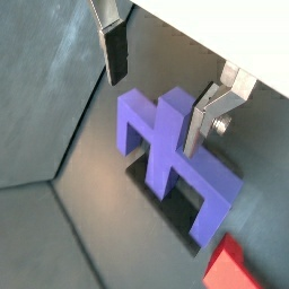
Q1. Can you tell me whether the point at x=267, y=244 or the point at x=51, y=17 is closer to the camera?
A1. Should be the point at x=267, y=244.

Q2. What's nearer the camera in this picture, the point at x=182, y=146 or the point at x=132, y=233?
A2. I'd say the point at x=182, y=146.

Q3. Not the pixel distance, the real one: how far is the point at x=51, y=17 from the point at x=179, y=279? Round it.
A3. 37 centimeters

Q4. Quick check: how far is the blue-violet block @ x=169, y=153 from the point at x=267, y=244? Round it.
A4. Best guess: 14 centimeters.

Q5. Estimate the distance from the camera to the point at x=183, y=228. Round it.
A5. Estimated at 21 centimeters.

